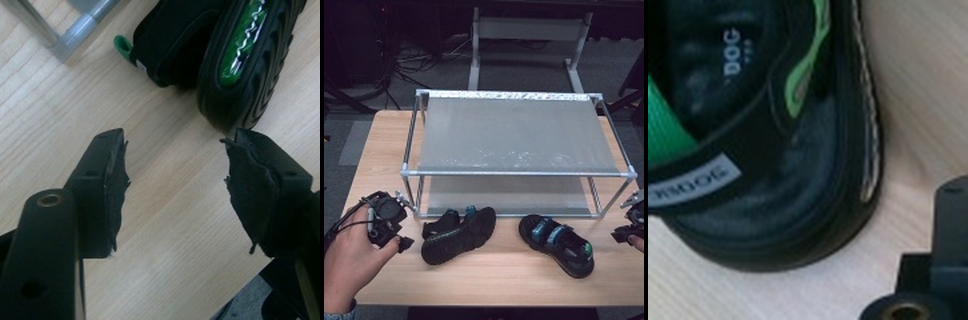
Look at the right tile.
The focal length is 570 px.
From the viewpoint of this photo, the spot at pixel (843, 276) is one hundred ninety-seven millimetres away.
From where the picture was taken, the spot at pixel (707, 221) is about one hundred seventy-seven millimetres away.
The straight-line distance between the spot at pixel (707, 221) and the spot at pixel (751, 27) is sixty millimetres.
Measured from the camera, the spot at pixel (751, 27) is one hundred eighty-five millimetres away.
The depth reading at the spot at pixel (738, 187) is one hundred thirty-eight millimetres.
